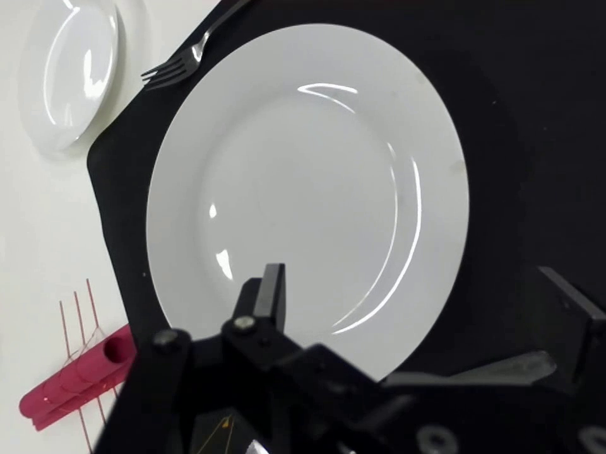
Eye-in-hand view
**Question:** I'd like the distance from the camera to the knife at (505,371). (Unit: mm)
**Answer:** 222 millimetres.

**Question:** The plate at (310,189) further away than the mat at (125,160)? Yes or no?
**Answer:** No.

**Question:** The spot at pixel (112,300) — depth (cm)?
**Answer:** 40.7 centimetres.

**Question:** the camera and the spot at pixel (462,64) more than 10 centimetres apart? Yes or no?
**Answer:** Yes.

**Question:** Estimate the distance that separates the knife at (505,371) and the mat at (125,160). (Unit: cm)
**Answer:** 35.8 centimetres.

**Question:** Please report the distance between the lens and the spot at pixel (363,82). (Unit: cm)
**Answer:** 26.4 centimetres.

